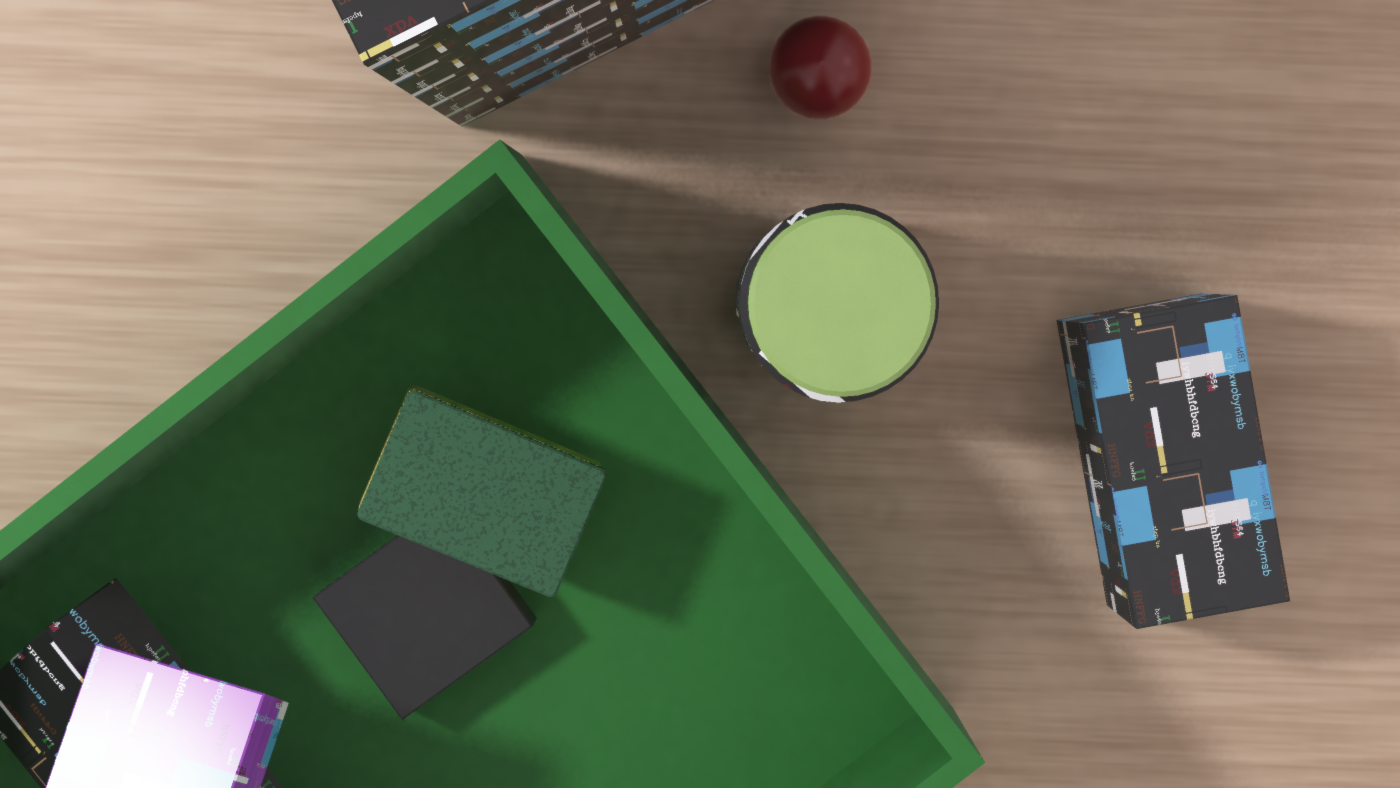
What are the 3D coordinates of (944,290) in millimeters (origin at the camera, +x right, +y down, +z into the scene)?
(104, -44, 1059)

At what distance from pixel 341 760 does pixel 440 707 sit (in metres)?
0.05

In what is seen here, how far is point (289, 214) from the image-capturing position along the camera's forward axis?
105.7cm

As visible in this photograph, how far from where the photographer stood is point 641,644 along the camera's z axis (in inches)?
41.85

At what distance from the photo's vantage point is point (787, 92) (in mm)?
1022

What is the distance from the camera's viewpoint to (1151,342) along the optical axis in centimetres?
98.5

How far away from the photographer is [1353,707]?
3.501 ft

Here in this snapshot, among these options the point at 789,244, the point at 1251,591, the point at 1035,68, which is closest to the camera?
the point at 789,244

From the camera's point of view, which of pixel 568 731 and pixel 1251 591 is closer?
pixel 1251 591

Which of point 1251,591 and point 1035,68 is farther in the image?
point 1035,68

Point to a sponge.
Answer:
(482,491)

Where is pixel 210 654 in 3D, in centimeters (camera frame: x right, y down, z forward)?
(-20.9, 11.1, 106.3)

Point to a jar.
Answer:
(838, 302)

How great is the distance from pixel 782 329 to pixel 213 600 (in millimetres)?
299

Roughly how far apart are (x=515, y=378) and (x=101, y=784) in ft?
0.80

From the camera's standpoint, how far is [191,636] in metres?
1.06

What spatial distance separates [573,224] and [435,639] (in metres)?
0.18

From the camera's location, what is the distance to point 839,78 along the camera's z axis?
101.4cm

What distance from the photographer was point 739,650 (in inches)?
41.85
